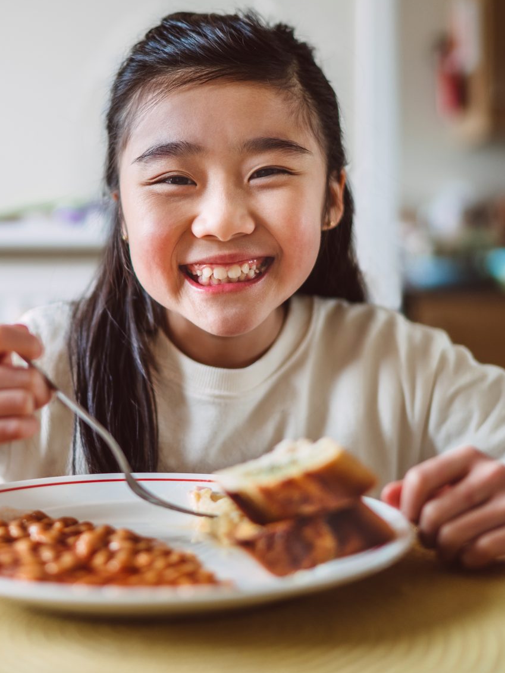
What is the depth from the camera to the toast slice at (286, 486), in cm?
58.3
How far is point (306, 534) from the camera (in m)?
0.56
